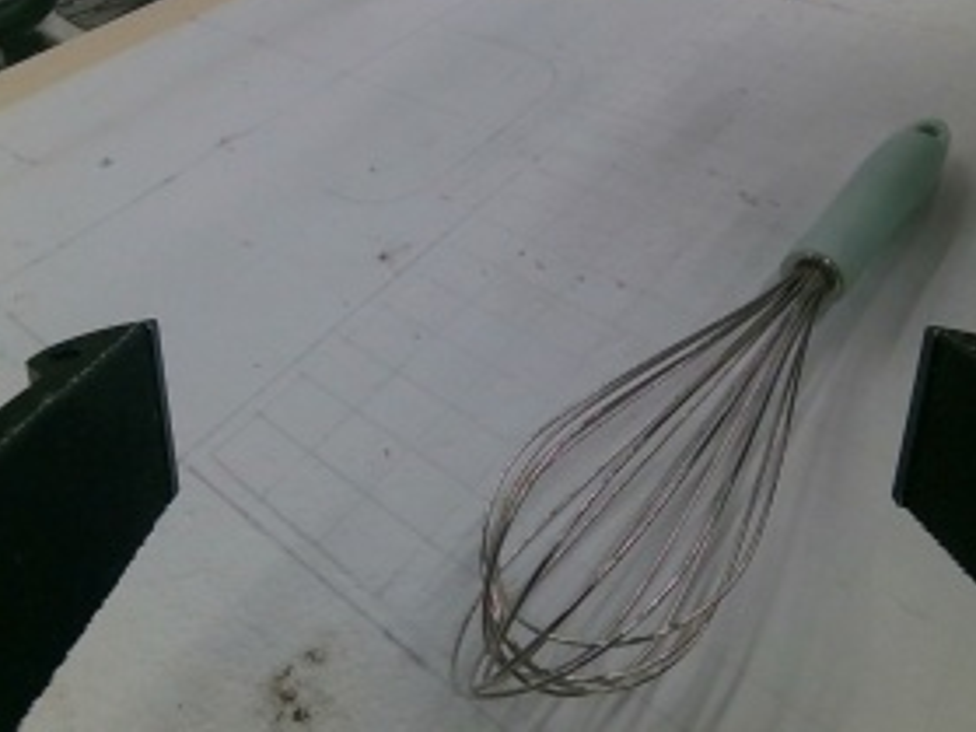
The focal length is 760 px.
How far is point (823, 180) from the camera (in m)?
0.311
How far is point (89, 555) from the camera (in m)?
0.076
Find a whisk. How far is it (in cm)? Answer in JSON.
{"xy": [624, 520], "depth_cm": 21.0}
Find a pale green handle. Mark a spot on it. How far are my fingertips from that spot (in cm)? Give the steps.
Where the fingertips would meet: at (523, 362), depth: about 11.4 cm
Pale green handle: at (886, 190), depth: about 27.1 cm
Forward = object depth - fingertip depth = 27.1 - 11.4 = 15.7 cm
Right of the fingertips: about 14.4 cm
Down from the fingertips: about -5.1 cm
Straight-line distance = sqrt(forward^2 + right^2 + down^2) = sqrt(15.7^2 + 14.4^2 + (-5.1)^2) = 21.9 cm
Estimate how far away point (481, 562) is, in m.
0.204
